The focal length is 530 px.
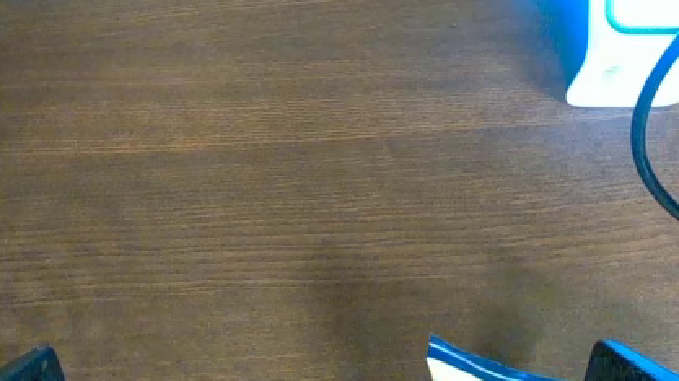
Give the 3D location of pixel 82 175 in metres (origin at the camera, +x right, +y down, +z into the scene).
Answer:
(-0.190, -0.011, 0.385)

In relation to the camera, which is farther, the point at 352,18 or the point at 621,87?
the point at 352,18

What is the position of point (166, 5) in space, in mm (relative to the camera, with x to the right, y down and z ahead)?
(-140, -150, 425)

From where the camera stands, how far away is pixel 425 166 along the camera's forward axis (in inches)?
15.21

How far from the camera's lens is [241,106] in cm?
40.0

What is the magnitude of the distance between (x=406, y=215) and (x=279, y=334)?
12.0 centimetres

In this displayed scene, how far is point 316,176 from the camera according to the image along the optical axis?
384 mm

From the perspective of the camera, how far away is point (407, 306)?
1.176ft

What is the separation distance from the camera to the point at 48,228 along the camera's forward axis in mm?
374

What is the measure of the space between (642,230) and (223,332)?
0.979ft

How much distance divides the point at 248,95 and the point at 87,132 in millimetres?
125

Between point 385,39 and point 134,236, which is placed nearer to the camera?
point 134,236

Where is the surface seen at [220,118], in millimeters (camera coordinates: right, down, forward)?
(-90, -55, 397)

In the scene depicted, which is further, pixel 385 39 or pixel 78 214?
pixel 385 39

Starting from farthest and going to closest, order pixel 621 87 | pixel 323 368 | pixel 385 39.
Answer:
1. pixel 385 39
2. pixel 621 87
3. pixel 323 368

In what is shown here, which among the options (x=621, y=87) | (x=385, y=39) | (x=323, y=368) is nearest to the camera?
(x=323, y=368)

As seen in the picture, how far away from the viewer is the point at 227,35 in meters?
0.417

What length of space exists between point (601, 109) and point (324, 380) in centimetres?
28.2

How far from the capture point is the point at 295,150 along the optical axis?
15.35 inches

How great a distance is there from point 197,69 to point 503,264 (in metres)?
0.270

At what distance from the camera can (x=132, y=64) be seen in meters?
0.410

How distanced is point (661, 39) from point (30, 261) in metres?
0.452

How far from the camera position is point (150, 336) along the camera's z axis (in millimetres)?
353
